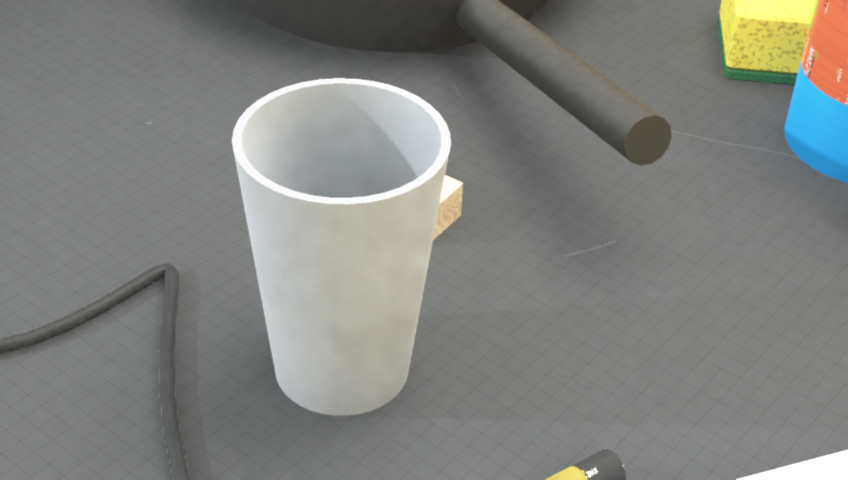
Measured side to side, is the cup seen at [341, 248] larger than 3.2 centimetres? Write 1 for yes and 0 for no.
1
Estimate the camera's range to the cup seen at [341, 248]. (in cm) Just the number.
45.8
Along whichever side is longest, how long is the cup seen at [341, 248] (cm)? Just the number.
12.4
